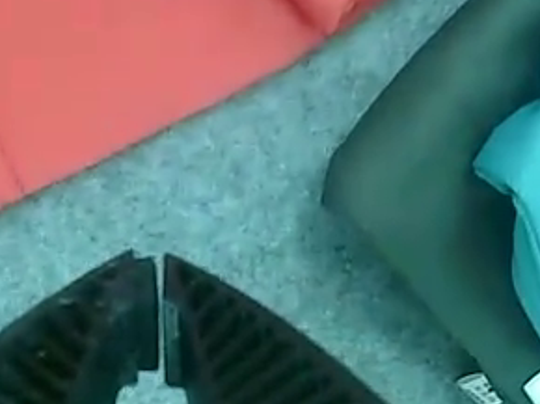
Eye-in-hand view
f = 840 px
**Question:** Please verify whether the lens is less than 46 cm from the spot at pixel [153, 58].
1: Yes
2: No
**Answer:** 1

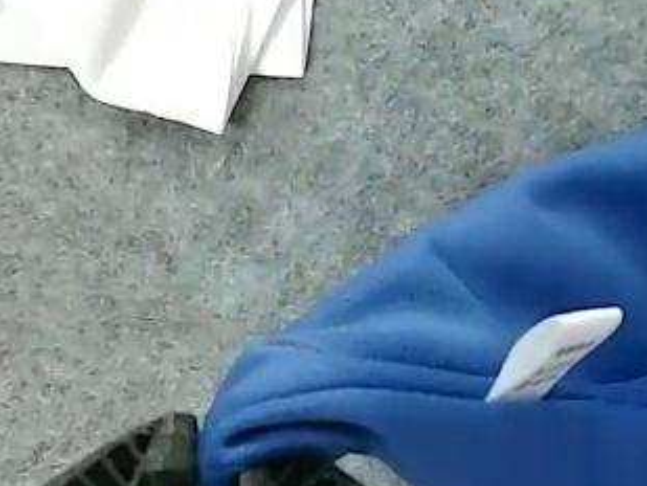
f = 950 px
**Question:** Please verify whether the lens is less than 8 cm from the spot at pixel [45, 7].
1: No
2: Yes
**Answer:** 1

